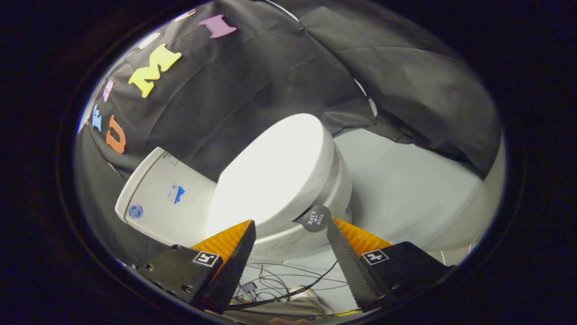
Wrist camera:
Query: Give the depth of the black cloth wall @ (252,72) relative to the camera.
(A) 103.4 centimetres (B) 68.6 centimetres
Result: (B)
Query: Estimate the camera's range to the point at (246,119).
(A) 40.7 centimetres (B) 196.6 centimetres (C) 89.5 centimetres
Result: (C)
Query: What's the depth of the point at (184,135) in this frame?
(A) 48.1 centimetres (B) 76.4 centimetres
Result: (B)
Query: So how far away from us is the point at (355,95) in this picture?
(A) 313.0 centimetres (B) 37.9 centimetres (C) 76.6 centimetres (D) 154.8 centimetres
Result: (C)
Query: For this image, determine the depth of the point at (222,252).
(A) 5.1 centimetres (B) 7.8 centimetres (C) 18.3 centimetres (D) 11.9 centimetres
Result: (B)
